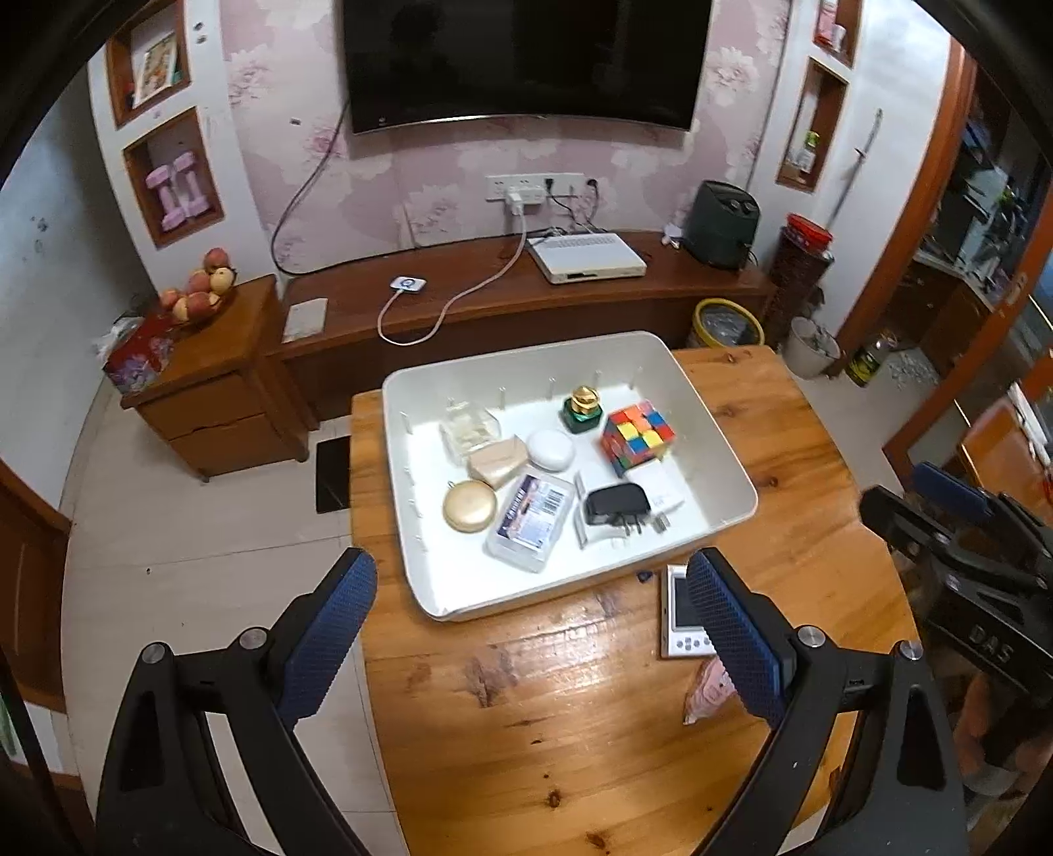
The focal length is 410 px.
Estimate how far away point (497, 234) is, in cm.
125.5
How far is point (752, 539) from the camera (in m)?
0.389
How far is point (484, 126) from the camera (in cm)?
91.7
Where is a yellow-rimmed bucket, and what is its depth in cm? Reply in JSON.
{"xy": [722, 322], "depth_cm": 120.3}
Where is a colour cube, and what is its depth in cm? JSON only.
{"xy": [638, 435], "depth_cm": 39.2}
